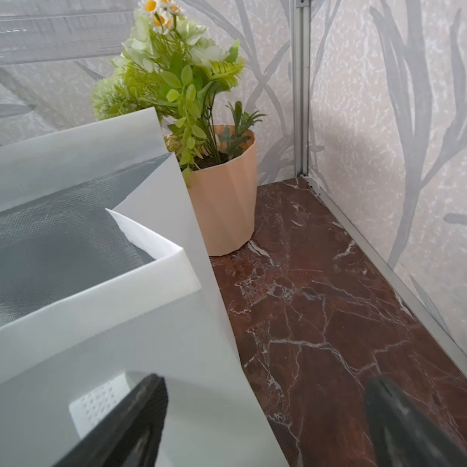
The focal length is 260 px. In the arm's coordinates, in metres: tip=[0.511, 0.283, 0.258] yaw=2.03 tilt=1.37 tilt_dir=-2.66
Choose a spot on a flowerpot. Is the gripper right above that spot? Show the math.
Flowerpot: at (226, 193)
Where the gripper would land: below the picture
Error right in the picture ~ -0.074 m
Error up in the picture ~ 0.327 m
Picture right, in the arm's axes = (cos(yaw), sin(yaw)) = (cos(2.03), sin(2.03)) = (-0.443, 0.896)
Picture up, in the arm's axes = (-sin(yaw), cos(yaw)) = (-0.896, -0.443)
Move = error right * picture right + error up * picture up = -0.074 * (-0.443, 0.896) + 0.327 * (-0.896, -0.443) = (-0.260, -0.211) m
Goal = tip + move = (0.511, 0.283) + (-0.260, -0.211) = (0.251, 0.072) m
Length of the move = sqrt((-0.260)**2 + (-0.211)**2) = 0.335 m
Lined up (within 0.02 m)? 0.335 >= 0.02, so no
